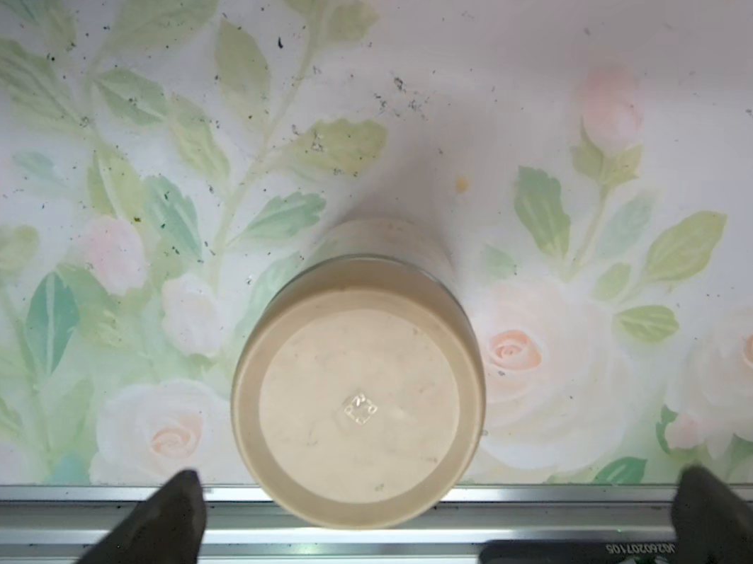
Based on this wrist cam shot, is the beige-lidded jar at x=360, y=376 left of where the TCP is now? Yes
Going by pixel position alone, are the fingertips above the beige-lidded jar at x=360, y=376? No
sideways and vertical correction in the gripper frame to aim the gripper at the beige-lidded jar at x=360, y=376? 2.6 cm to the left and 2.2 cm down
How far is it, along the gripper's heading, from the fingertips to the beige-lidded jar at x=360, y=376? Around 5.2 cm
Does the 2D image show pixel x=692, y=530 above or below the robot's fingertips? Below
